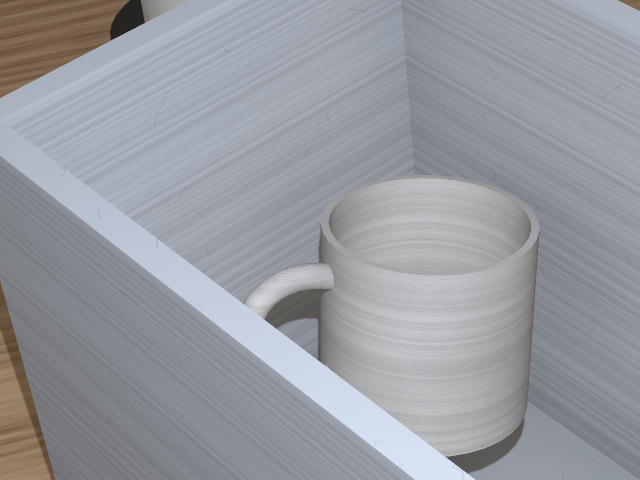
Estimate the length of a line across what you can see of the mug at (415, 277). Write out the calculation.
Actual size ≈ 9.7 cm
Opposite edges: (325, 209), (529, 363)
Size in pixels = sqrt((529 - 325)^2 + (363 - 209)^2) = 256 px
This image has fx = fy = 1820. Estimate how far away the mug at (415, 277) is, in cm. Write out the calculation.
Distance = focal length * actual size / size in pixels = 1820 * 9.7 / 256 = 69.0 cm
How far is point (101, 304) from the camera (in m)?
0.588
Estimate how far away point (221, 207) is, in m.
0.702
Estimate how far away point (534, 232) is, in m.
0.672
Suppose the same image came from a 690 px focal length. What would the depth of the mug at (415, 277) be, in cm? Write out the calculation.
Distance = focal length * actual size / size in pixels = 690 * 9.7 / 256 = 26.1 cm
